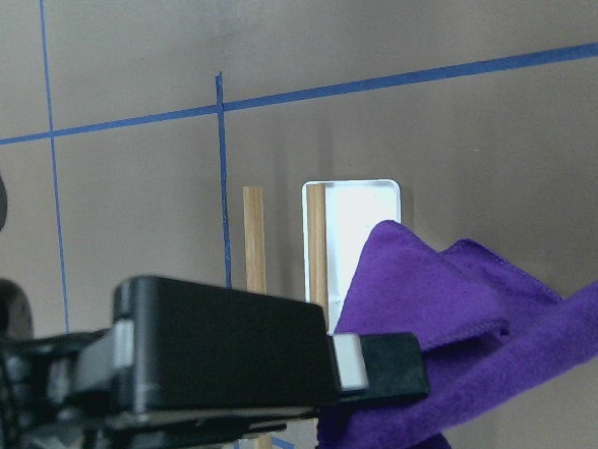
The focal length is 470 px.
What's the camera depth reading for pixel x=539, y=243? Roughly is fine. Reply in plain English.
About 38 cm.

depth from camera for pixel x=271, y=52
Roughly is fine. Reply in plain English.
Pixel x=271, y=52 sits about 51 cm away.

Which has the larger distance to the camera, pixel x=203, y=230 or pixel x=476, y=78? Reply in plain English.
Pixel x=203, y=230, I'd say.

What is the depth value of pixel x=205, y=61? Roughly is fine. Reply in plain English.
Pixel x=205, y=61 sits about 57 cm away.

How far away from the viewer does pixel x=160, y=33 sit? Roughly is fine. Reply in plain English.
Approximately 61 cm.

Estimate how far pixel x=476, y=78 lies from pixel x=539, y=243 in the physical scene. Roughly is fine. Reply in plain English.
That's roughly 14 cm.

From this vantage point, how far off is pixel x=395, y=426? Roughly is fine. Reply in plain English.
I'd estimate 15 cm.

